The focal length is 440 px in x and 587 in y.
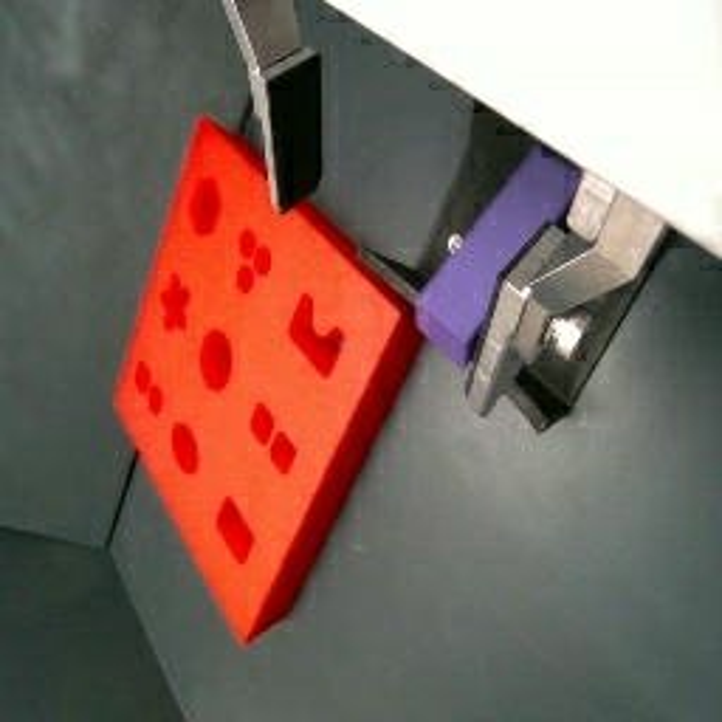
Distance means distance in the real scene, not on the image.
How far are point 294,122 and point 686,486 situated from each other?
235 millimetres

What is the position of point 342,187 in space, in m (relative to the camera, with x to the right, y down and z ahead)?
(-0.008, -0.104, 0.346)

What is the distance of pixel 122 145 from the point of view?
0.391 metres

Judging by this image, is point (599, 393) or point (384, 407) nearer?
point (599, 393)

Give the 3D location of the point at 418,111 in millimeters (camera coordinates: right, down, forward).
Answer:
(47, -134, 311)

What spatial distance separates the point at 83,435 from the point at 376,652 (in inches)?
14.28

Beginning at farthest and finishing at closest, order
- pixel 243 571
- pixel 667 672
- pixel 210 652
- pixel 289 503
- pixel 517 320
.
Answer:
pixel 210 652 → pixel 243 571 → pixel 289 503 → pixel 667 672 → pixel 517 320

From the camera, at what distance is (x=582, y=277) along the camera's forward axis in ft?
0.318

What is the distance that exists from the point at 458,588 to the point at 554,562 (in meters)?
0.064

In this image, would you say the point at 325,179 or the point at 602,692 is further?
the point at 325,179

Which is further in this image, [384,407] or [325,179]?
[325,179]

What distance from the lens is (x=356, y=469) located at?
332mm

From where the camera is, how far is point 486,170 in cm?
27.8

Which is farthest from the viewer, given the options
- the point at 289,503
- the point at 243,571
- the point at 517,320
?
the point at 243,571

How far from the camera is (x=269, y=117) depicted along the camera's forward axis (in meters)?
0.151

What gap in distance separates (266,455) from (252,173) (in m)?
0.158

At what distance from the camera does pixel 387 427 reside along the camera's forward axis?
32.4 centimetres

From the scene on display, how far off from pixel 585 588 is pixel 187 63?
0.420 meters

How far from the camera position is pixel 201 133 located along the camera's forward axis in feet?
1.196

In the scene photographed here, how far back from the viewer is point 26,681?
42.1cm

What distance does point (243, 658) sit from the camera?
0.406 meters

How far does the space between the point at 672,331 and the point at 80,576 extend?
23.01 inches

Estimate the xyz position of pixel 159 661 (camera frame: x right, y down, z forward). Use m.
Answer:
(-0.210, 0.243, 0.476)
